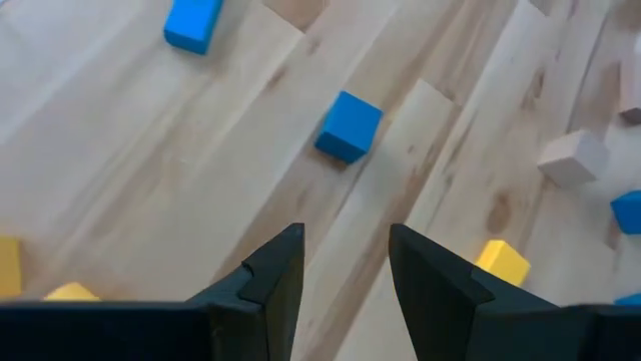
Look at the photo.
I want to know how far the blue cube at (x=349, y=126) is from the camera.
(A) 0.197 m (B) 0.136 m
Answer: A
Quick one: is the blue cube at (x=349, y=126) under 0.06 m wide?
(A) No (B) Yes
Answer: B
